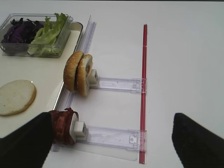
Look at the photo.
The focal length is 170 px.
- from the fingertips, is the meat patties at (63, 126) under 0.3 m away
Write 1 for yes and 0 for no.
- 1
